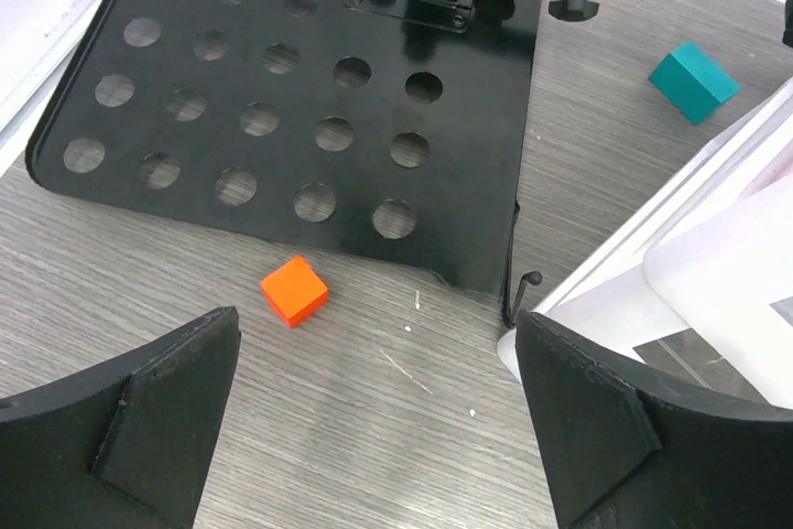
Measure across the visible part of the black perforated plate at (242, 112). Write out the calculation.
Real size ≈ 28.5 cm
Edge pixels: (58, 90), (521, 149)
Size in pixels = sqrt((521 - 58)^2 + (149 - 90)^2) = 467 px
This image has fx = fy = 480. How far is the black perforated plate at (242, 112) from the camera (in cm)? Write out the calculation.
Distance from the camera = focal length * real size / size in pixels = 480 * 28.5 / 467 = 29.3 cm
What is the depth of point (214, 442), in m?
0.13
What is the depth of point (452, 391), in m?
0.25
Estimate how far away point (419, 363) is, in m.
0.26
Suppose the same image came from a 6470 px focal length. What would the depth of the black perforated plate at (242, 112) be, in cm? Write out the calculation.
Distance from the camera = focal length * real size / size in pixels = 6470 * 28.5 / 467 = 394.9 cm
